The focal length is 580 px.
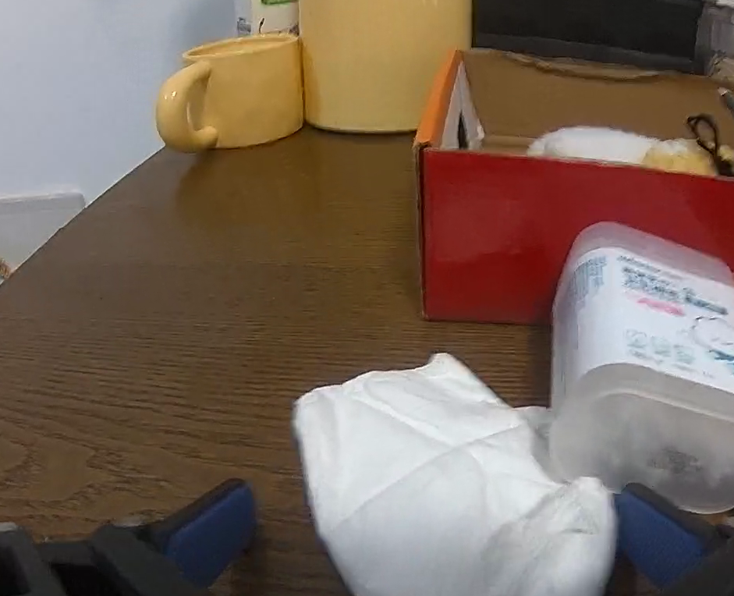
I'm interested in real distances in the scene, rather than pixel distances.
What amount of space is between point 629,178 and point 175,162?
0.35 meters

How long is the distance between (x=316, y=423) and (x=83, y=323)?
14.4 centimetres

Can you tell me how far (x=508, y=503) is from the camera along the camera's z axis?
138 mm

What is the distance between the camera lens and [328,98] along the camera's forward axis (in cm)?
43.8

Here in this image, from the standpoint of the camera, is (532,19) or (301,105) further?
(532,19)

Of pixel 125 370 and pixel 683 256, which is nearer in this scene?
pixel 683 256

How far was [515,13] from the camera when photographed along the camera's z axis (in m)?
0.50

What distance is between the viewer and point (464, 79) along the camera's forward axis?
0.36m

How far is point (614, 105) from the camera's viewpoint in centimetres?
36.8

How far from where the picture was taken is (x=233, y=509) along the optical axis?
0.416ft

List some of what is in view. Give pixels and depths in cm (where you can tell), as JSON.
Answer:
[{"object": "red cardboard box", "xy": [622, 197], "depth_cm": 17.9}, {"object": "clear plastic wipes box", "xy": [663, 372]}, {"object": "white crumpled cloth", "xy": [448, 505], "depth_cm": 14.1}, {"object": "wooden table", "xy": [129, 333], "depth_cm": 23.9}]

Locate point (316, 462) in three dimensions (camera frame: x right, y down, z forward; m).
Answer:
(-0.015, 0.046, 0.160)

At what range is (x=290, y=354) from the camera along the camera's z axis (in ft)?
0.72

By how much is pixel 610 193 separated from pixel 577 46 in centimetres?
39.8

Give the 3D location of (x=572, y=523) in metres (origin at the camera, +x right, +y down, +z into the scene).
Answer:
(0.050, 0.055, 0.129)

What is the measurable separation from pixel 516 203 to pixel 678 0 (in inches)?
16.95

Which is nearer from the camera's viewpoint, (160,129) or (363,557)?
(363,557)

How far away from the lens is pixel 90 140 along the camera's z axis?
2.583 ft
